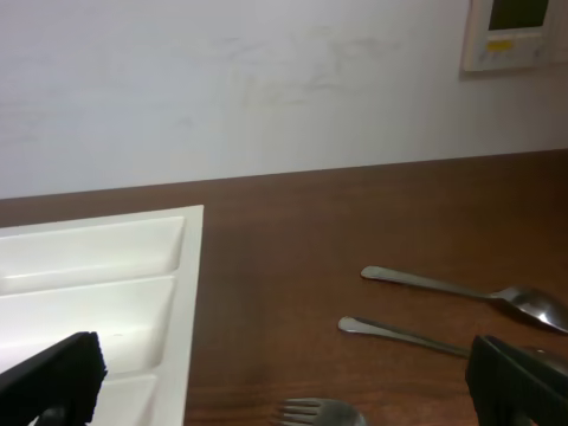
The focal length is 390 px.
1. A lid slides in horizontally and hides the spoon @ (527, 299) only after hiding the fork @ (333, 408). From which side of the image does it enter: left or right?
left
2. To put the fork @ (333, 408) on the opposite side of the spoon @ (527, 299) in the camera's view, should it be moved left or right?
right
